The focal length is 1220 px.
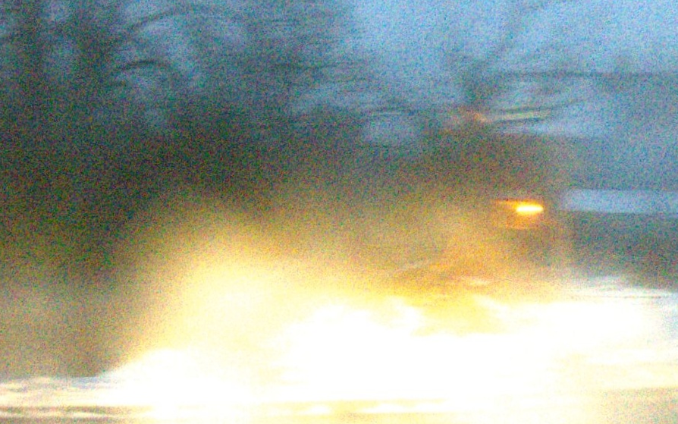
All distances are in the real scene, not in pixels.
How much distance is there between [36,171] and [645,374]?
55.7 ft

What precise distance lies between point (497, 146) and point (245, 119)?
51.5 feet

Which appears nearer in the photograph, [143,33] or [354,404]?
[354,404]

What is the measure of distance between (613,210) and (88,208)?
25.5m

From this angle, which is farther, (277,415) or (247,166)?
(247,166)

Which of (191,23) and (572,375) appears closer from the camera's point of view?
(572,375)

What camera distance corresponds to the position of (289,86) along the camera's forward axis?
2558cm

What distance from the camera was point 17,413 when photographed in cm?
1315

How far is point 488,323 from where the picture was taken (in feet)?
53.2

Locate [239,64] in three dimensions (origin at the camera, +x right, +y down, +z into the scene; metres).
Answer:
(-2.15, -3.01, 26.29)

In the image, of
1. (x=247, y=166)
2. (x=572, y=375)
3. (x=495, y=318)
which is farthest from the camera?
(x=247, y=166)

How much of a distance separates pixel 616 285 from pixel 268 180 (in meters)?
8.60

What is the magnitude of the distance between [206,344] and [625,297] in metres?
13.1

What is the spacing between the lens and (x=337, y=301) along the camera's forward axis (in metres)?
16.2

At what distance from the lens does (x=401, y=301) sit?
16.4 meters

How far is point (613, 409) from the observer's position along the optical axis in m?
11.7

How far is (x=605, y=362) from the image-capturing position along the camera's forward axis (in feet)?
42.5

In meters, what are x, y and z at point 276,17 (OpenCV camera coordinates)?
(-1.60, -4.74, 31.32)

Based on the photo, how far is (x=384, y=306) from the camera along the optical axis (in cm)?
1622

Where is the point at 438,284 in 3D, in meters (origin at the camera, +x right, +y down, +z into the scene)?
(1.34, 0.92, 16.44)

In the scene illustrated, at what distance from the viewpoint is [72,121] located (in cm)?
2650

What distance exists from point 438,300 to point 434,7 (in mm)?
9011

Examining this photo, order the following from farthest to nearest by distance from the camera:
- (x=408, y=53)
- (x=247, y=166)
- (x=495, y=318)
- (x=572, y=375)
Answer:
(x=247, y=166) → (x=408, y=53) → (x=495, y=318) → (x=572, y=375)
